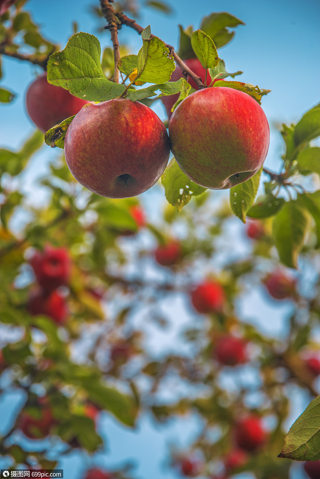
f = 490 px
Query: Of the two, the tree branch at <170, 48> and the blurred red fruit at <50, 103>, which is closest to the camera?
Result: The tree branch
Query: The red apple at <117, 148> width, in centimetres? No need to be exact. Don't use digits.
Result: Seven centimetres
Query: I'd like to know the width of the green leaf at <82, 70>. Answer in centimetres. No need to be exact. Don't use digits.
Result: Four centimetres
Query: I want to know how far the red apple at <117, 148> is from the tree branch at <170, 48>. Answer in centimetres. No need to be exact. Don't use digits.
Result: Ten centimetres
